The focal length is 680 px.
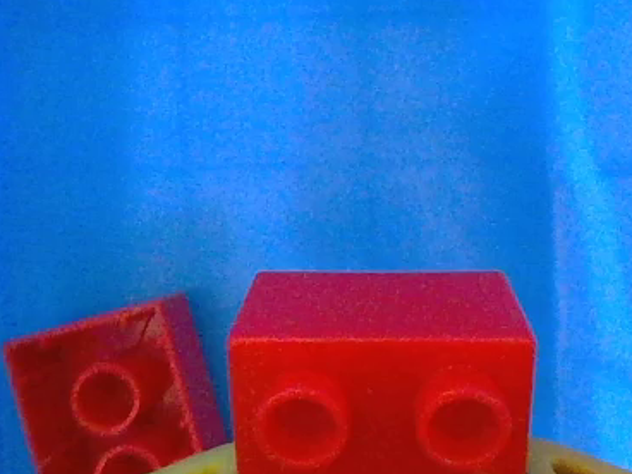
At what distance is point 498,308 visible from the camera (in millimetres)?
74

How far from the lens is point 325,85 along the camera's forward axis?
5.95 inches

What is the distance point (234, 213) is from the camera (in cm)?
15.2

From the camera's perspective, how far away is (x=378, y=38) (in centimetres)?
15.1

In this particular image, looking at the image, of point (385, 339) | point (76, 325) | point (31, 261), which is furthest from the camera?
point (31, 261)

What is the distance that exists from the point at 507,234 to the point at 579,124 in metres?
0.029

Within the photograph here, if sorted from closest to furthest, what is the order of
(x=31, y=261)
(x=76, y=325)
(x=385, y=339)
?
1. (x=385, y=339)
2. (x=76, y=325)
3. (x=31, y=261)

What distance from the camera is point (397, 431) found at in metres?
0.070

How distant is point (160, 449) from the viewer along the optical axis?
0.136 m

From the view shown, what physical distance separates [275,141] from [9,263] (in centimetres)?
6.4

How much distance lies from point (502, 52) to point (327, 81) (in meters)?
0.040

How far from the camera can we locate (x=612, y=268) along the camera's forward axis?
133 millimetres

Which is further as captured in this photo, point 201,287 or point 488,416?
point 201,287

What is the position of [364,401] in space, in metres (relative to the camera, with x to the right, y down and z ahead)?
(0.005, 0.017, 0.069)

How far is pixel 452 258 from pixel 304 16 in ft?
0.209

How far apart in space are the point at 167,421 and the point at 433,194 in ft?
0.243

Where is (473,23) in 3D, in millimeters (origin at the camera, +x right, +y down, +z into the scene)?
(36, -49, 150)

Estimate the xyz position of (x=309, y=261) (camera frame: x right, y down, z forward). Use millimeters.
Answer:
(-1, 5, 152)

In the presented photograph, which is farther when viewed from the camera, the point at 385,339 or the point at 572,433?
the point at 572,433

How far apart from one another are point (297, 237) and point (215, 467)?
2.92 inches

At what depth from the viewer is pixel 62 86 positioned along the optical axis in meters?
0.153

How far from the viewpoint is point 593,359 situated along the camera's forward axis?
5.54 inches
